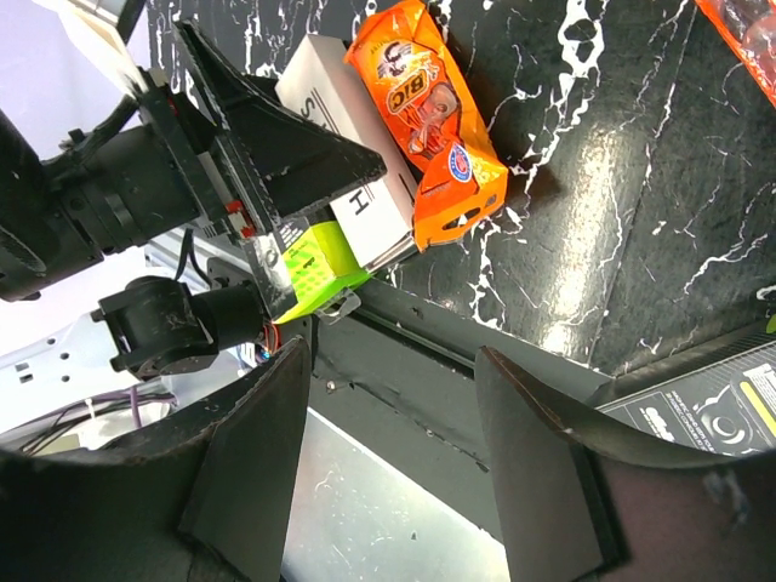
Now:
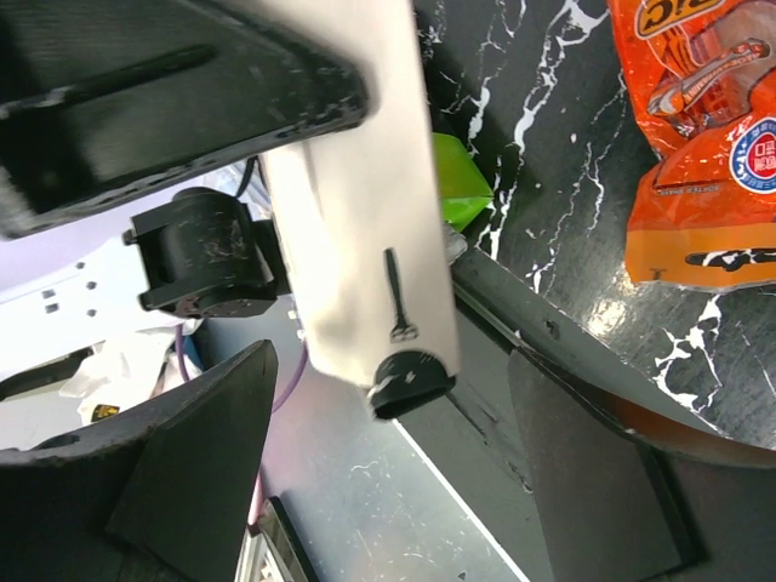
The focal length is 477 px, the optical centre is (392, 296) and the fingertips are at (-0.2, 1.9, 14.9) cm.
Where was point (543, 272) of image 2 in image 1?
[395, 271]
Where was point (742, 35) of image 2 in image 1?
[436, 102]
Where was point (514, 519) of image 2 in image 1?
[430, 463]
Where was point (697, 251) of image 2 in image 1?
[446, 222]
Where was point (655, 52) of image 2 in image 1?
[403, 120]
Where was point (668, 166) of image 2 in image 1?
[425, 180]
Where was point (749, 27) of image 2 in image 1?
[439, 98]
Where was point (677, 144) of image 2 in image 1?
[426, 166]
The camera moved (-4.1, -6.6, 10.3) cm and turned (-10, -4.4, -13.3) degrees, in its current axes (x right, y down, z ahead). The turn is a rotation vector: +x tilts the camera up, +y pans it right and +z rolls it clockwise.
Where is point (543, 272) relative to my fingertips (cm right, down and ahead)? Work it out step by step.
Same point in image 1: (395, 271)
Lens distortion: small
With the camera's turn undone = (395, 271) rotated by (10, 4.4, 13.3) degrees = (448, 192)
Disparity in x = 448 - 543 = -95 px
Pixels from centre = 448 - 392 = 56 px
Depth = (focal length · move right - pixels from centre · move ahead) / disparity = (477 · (-4.1) - 56 · 10.3) / (-95) = (-1955.7 - 576.8) / (-95) = -2532.5 / (-95) = 26.7 cm
Right of the camera = (x - centre x) · depth / focal length = (543 - 392) · 26.7 / 477 = 8.5 cm
Down from the camera = (y - centre y) · depth / focal length = (272 - 296) · 26.7 / 477 = -1.3 cm
From the fingertips = (right, down, depth) - fingertips = (8.5, -1.3, 26.7) - (-0.2, 1.9, 14.9) = (8.7, -3.2, 11.8) cm
Between the fingers? no
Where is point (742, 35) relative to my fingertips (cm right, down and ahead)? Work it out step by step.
Same point in image 1: (436, 102)
Lens distortion: small
With the camera's turn undone = (436, 102) rotated by (10, 4.4, 13.3) degrees = (538, 16)
Disparity in x = 538 - 742 = -204 px
Pixels from centre = 538 - 392 = 146 px
Depth = (focal length · move right - pixels from centre · move ahead) / disparity = (477 · (-4.1) - 146 · 10.3) / (-204) = (-1955.7 - 1503.8) / (-204) = -3459.5 / (-204) = 17.0 cm
Right of the camera ≈ 12.6 cm
Down from the camera ≈ -9.4 cm
From the fingertips = (right, down, depth) - fingertips = (12.6, -9.4, 17.0) - (-0.2, 1.9, 14.9) = (12.8, -11.3, 2.1) cm
Between the fingers? no
